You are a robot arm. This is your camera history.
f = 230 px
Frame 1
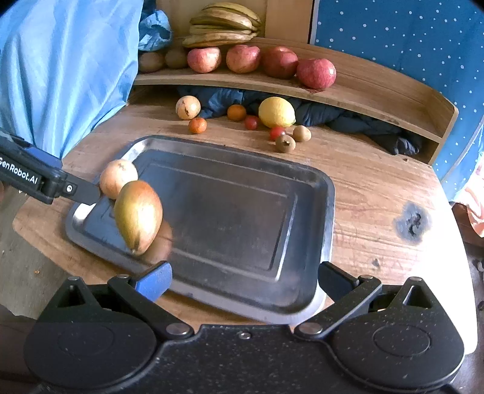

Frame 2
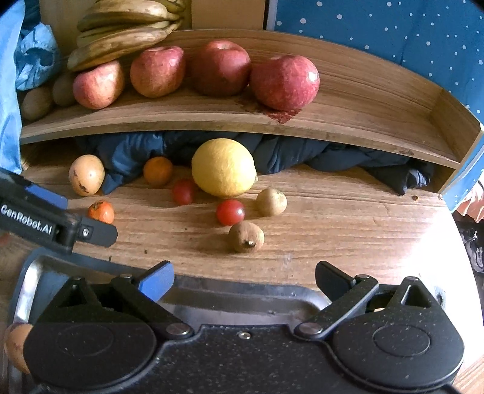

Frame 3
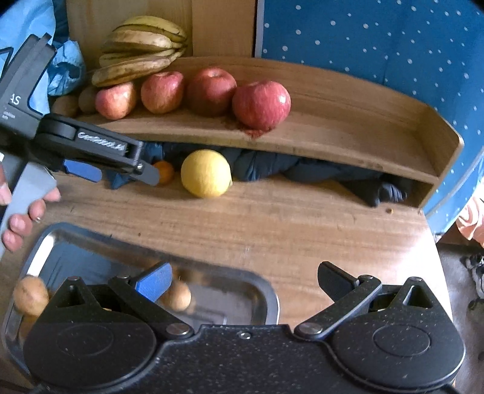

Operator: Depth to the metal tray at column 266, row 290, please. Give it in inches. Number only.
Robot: 7.6
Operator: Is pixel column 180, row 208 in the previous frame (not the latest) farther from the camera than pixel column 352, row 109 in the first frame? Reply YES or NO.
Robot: NO
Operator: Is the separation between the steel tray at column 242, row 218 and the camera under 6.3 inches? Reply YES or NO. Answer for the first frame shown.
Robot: NO
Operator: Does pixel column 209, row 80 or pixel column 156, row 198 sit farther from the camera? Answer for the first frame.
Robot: pixel column 209, row 80
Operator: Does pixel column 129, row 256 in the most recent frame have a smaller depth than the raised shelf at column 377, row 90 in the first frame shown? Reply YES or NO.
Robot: YES
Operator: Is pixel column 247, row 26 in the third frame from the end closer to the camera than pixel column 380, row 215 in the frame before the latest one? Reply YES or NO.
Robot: NO
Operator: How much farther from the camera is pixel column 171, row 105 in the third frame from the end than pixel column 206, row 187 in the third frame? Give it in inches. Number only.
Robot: 6.9
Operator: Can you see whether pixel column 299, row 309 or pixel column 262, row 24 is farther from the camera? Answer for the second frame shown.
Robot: pixel column 262, row 24
